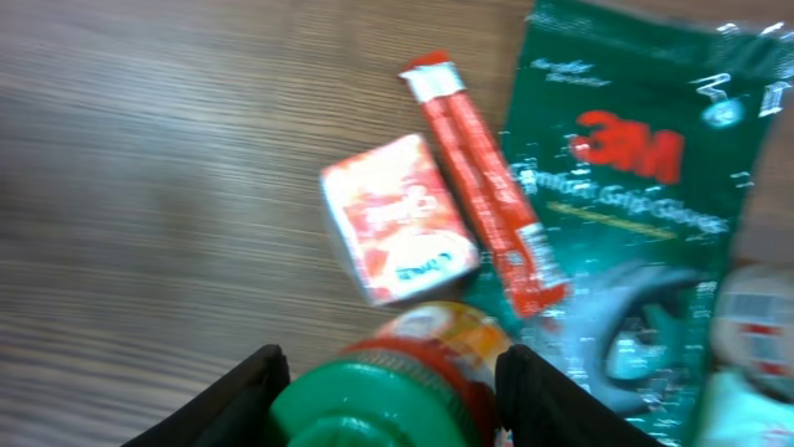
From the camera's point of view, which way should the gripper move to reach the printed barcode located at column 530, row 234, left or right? right
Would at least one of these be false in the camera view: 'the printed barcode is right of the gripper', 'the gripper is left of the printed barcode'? no
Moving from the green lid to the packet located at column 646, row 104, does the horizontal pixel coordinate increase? yes
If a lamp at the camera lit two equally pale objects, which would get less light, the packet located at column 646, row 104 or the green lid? the packet
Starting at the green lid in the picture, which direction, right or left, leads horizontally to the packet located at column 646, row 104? right
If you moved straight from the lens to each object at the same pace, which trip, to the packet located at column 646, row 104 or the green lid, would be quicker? the green lid
